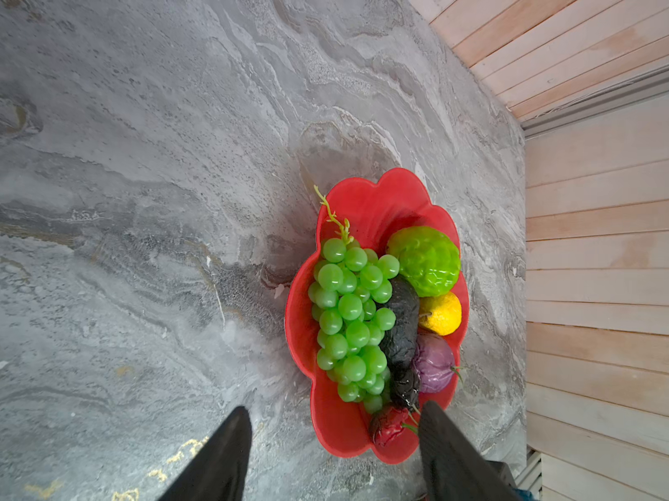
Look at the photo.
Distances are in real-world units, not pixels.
Q: Distance between pixel x=296, y=47 and pixel x=353, y=418 please
A: Just about 31.9 centimeters.
Q: Which of the two, pixel x=353, y=418 or pixel x=139, y=380, is further from the camera?
A: Pixel x=353, y=418 sits farther back.
Q: Between pixel x=455, y=79 and pixel x=88, y=26, what's the distance?
A: Estimated: 46.6 centimeters.
Q: whether pixel x=88, y=26 is farther from the viewer than pixel x=545, y=169
A: No.
Q: How far is pixel x=550, y=358 to pixel x=139, y=380?
A: Straight line: 79.8 centimeters.
Q: depth from camera for pixel x=296, y=47
A: Somewhere near 26.8 centimeters.
Q: How much distance separates the camera from pixel x=550, y=358?
A: Pixel x=550, y=358 sits about 64.6 centimeters away.
